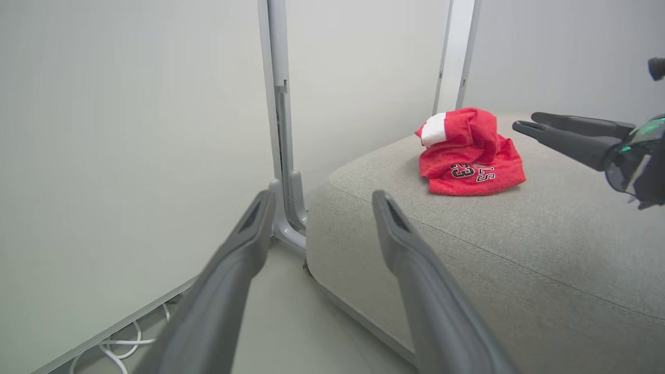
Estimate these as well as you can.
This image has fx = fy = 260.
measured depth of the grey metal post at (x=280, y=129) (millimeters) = 709
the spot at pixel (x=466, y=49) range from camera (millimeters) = 1207
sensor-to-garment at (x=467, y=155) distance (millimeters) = 404
